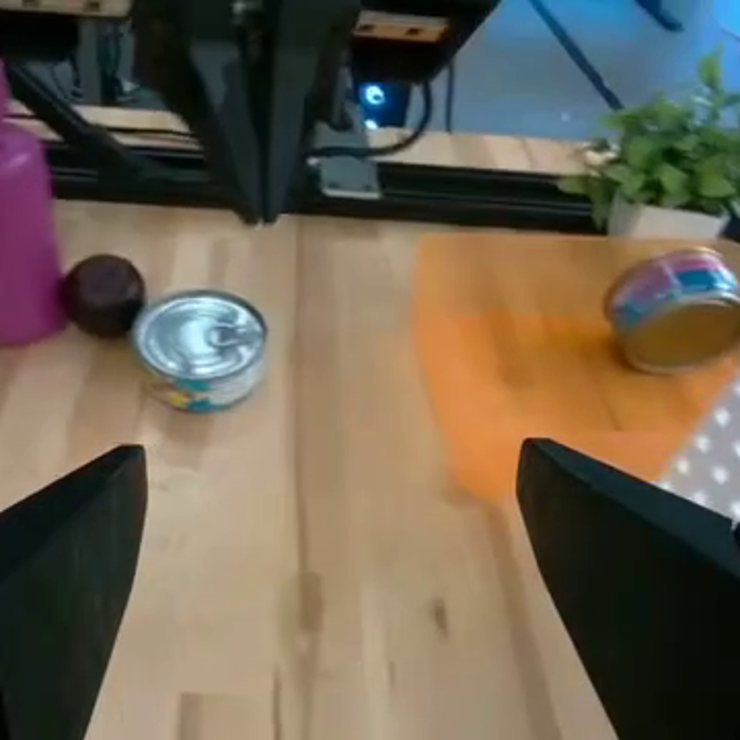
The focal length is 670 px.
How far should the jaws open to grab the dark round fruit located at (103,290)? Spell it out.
Five centimetres.

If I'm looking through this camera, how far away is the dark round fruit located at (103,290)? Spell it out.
Forty-four centimetres.

